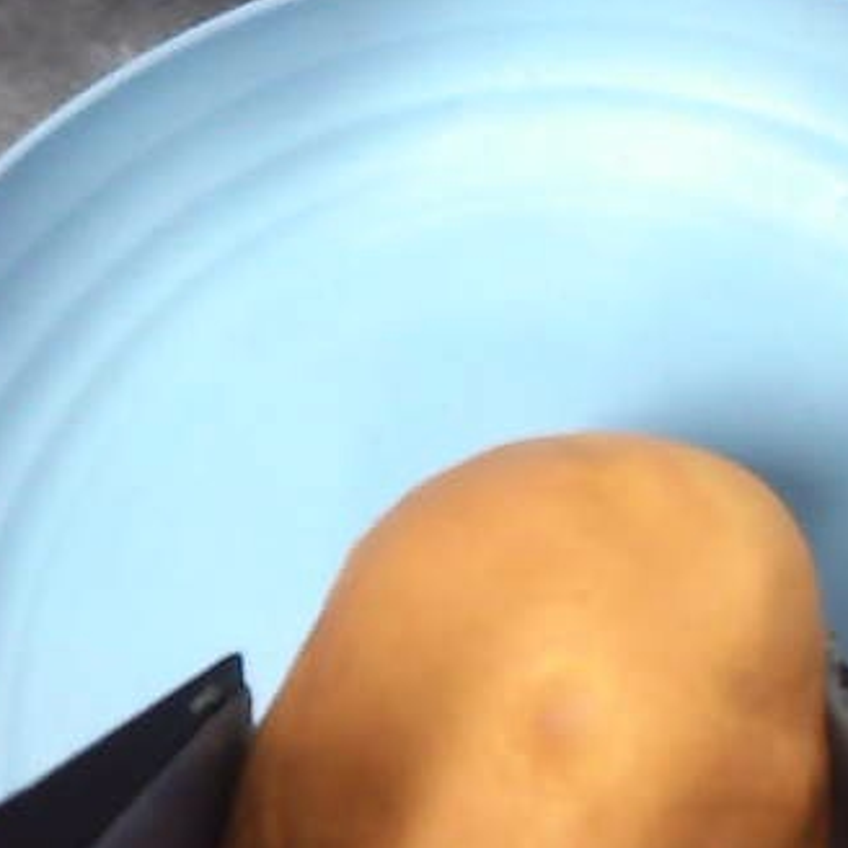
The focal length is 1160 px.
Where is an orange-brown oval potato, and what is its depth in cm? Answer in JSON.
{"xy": [536, 763], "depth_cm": 9.4}
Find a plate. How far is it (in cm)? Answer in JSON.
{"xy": [427, 208], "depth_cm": 16.9}
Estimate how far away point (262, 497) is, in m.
0.164
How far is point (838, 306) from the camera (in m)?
0.160
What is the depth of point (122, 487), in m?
0.165
